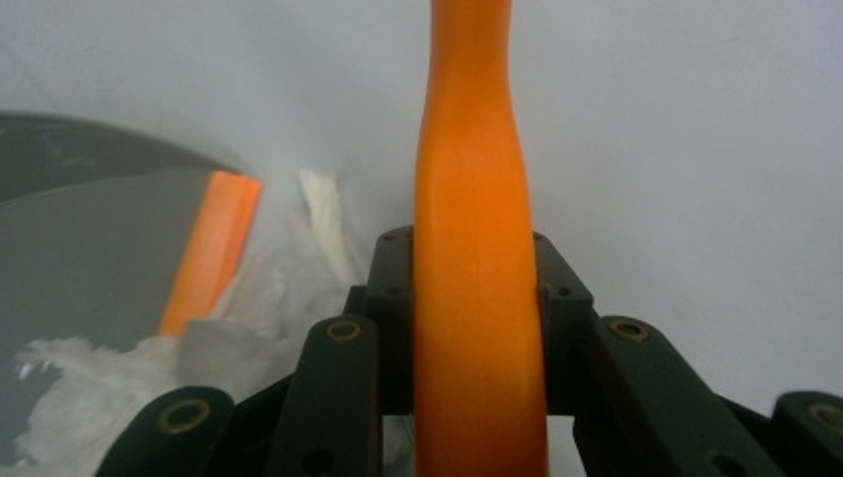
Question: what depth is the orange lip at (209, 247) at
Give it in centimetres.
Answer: About 15.6 cm.

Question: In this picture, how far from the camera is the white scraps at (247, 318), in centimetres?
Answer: About 14.4 cm.

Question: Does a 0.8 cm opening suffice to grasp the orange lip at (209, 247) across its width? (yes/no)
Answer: No.

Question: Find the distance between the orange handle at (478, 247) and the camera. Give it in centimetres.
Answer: About 8.1 cm.

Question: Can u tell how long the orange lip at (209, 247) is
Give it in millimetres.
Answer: About 53 mm.

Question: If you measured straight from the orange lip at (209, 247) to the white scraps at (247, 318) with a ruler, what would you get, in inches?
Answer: About 1.3 in.

